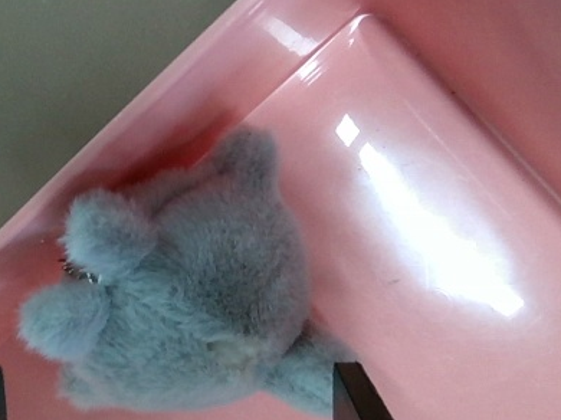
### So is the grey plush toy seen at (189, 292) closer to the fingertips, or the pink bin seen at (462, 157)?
The grey plush toy

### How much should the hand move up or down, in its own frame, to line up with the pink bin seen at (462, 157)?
Up by 0.059 m

